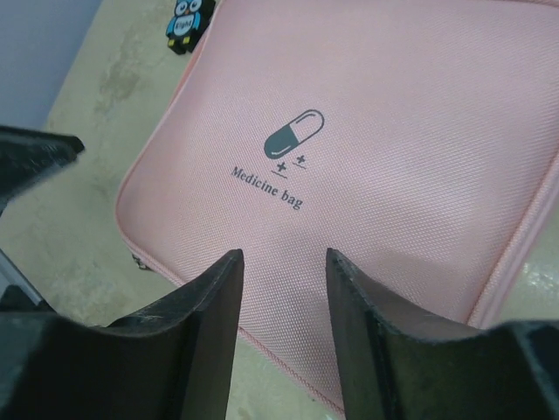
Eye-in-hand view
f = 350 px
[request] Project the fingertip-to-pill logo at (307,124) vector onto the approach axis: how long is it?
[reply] 0.086 m
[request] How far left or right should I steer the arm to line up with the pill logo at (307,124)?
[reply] right 0.014 m
